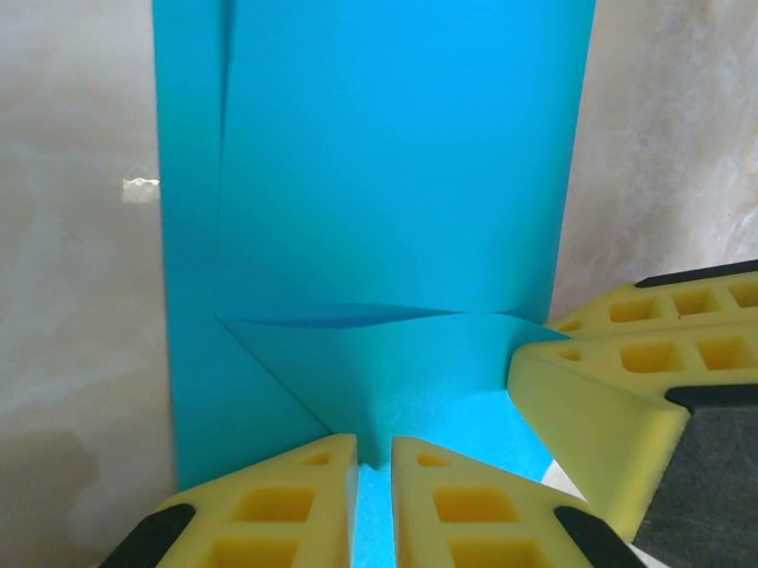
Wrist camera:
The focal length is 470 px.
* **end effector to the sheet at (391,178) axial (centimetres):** 1.7
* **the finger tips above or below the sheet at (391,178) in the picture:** below
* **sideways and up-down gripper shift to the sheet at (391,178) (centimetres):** right by 0.3 and up by 5.2
